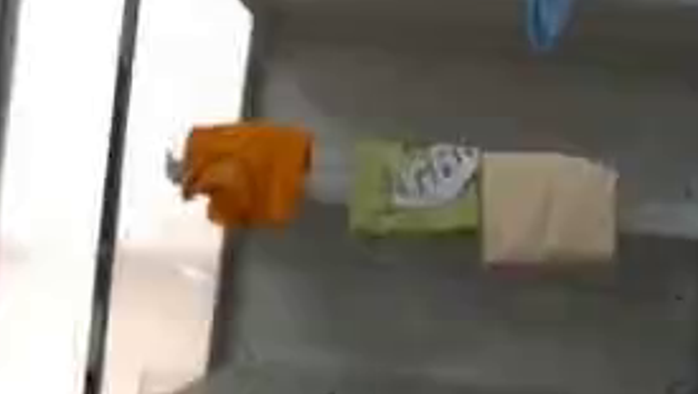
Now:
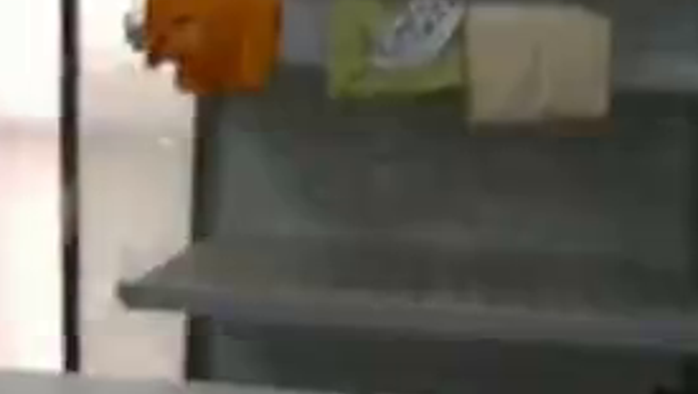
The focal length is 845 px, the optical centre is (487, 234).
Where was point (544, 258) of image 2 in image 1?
out of view
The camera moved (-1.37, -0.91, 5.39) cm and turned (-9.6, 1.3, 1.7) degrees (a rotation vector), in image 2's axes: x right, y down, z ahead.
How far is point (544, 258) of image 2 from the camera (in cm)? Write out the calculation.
In image 1: out of view, so can't triangulate
Estimated depth ≈ 115.8 cm
